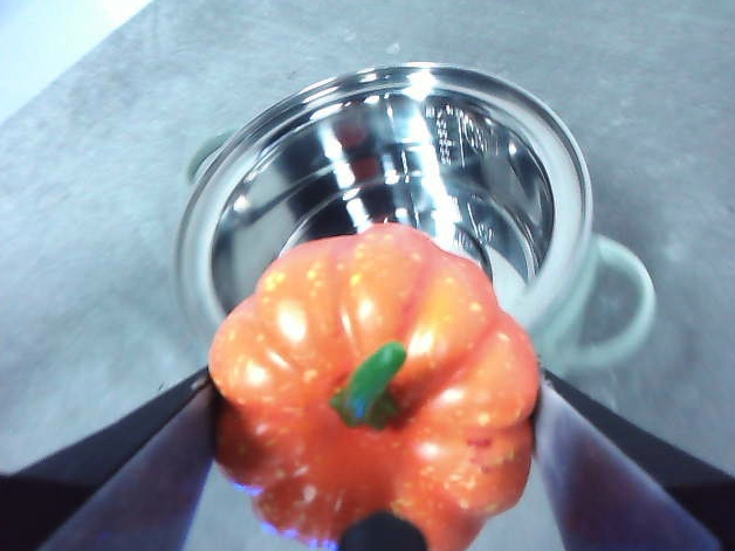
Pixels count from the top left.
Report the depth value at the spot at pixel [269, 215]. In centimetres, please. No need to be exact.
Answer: approx. 40 centimetres
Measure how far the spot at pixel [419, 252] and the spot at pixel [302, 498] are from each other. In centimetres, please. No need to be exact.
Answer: approx. 6 centimetres
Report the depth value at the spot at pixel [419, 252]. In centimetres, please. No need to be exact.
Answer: approx. 13 centimetres
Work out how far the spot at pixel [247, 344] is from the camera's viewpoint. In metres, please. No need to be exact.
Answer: approx. 0.12 metres
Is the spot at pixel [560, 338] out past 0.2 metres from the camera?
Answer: yes
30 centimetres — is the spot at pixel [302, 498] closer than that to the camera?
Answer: yes
